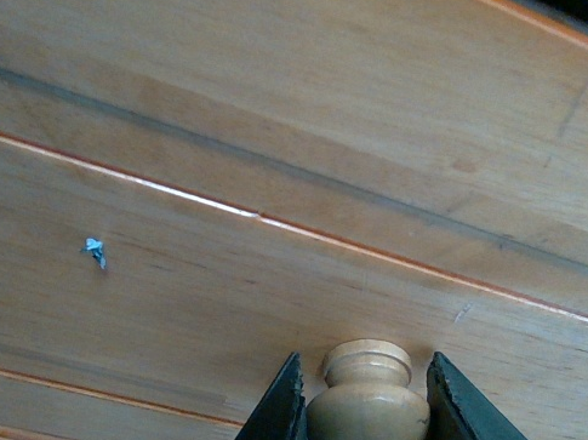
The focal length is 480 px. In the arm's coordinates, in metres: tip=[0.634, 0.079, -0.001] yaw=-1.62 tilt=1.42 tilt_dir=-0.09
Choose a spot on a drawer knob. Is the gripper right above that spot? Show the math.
Drawer knob: pixel (369, 417)
Where the gripper would land: (352, 367)
Offset right in the image ≈ 0.000 m
Offset up in the image ≈ -0.015 m
Image right, in the arm's axes = (cos(yaw), sin(yaw)) = (cos(-1.62), sin(-1.62)) = (-0.049, -0.999)
Image up, in the arm's axes = (-sin(yaw), cos(yaw)) = (0.999, -0.049)
Move = offset right × image right + offset up × image up = 0.000 × (-0.049, -0.999) + (-0.015) × (0.999, -0.049) = (-0.015, 0.001) m
Goal = tip + move = (0.634, 0.079) + (-0.015, 0.001) = (0.619, 0.080) m
Distance to move = √((-0.015)² + 0.001²) = 0.015 m
Lined up (within 0.02 m)? 0.015 < 0.02, so yes
